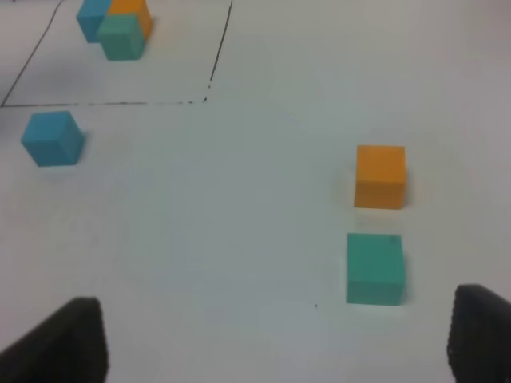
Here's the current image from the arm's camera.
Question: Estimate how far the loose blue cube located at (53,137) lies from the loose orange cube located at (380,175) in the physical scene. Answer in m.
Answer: Around 0.311 m, point to point.

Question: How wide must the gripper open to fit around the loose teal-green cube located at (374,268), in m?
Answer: roughly 0.042 m

